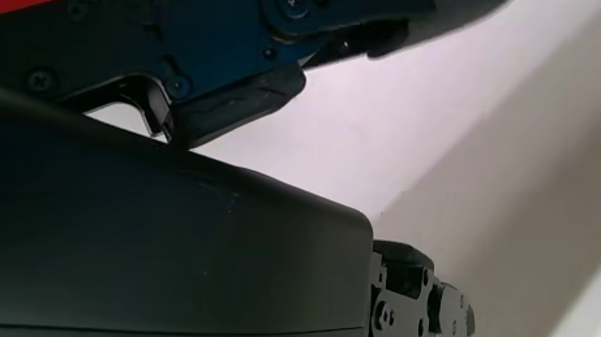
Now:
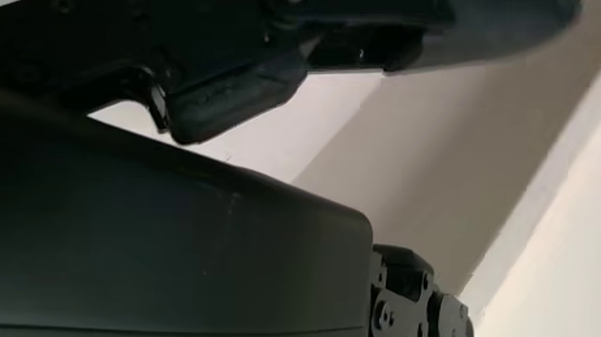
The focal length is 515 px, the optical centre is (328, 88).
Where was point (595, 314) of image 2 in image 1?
out of view
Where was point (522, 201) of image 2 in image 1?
[585, 286]
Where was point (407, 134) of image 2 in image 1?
[462, 212]
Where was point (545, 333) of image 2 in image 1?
out of view
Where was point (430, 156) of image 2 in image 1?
[486, 237]
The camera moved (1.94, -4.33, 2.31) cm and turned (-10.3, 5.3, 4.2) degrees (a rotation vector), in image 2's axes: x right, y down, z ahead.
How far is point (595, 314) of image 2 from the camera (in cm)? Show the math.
In image 1: out of view, so can't triangulate
Depth ≈ 77.5 cm
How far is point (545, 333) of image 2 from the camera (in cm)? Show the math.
In image 1: out of view, so can't triangulate
Depth ≈ 77.3 cm
